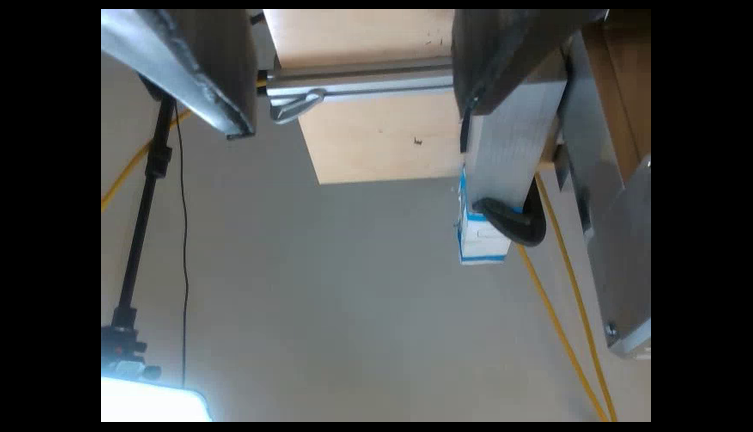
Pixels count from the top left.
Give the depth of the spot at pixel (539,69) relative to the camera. Maybe 0.521 m.
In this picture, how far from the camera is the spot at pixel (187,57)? The camera is 0.090 m from the spot at pixel (187,57).
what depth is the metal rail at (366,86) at Depth: 0.591 m.
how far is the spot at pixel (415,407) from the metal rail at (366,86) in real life About 0.744 m, straight-line.
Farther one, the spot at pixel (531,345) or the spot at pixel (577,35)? The spot at pixel (531,345) is farther.
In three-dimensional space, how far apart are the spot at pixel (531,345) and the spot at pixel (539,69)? approx 0.759 m
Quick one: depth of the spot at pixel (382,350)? It's about 1.141 m away.
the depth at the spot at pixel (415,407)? 1.083 m or so.
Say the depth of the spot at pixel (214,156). I'd estimate 1.447 m.
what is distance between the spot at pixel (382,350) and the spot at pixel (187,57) Roughly 1.106 m.
